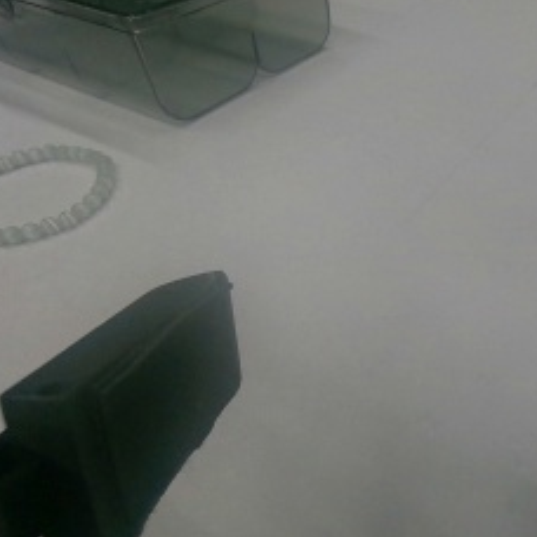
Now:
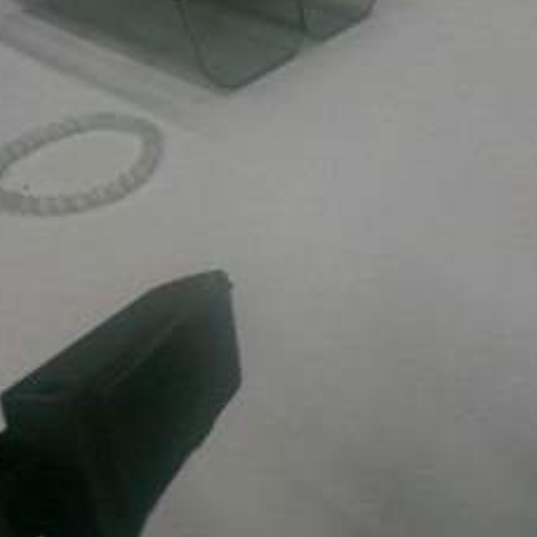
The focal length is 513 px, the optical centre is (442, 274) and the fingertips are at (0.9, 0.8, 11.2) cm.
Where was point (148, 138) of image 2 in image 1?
[102, 169]
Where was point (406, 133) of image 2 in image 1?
[358, 158]
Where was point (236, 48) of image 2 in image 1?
[191, 81]
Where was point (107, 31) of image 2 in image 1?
[59, 67]
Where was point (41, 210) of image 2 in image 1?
out of view
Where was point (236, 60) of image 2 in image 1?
[191, 92]
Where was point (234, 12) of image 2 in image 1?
[189, 47]
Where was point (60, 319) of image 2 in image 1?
[8, 349]
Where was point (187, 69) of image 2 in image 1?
[141, 102]
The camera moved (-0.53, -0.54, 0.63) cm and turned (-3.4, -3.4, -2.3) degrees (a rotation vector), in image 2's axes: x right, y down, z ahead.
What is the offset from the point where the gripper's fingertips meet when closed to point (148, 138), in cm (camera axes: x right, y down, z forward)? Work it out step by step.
Same point in image 1: (102, 169)
Lens distortion: small
With the camera's turn undone = (102, 169) rotated by (3.4, 3.4, 2.3) degrees = (145, 129)
Parallax in y = 129 - 138 = -9 px, too small to triangulate
Estimated depth ≈ 21.0 cm
Right of the camera ≈ -12.2 cm
Down from the camera ≈ -5.6 cm
Offset = (right, down, depth) - fingertips = (-12.2, -5.6, 21.0) - (0.9, 0.8, 11.2) = (-13.1, -6.4, 9.8) cm
Between the fingers? no
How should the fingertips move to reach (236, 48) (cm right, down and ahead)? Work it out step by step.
Same point in image 1: (191, 81)
Lens distortion: small
With the camera's turn undone = (191, 81) rotated by (3.4, 3.4, 2.3) degrees = (231, 42)
Parallax in y = 42 - 48 = -6 px, too small to triangulate
Estimated depth ≈ 22.7 cm
Right of the camera = (x - centre x) × depth / focal length = (236 - 442) × 22.7 / 513 = -9.1 cm
Down from the camera = (y - centre y) × depth / focal length = (48 - 274) × 22.7 / 513 = -10.0 cm
Offset = (right, down, depth) - fingertips = (-9.1, -10.0, 22.7) - (0.9, 0.8, 11.2) = (-10.0, -10.8, 11.5) cm
Between the fingers? no
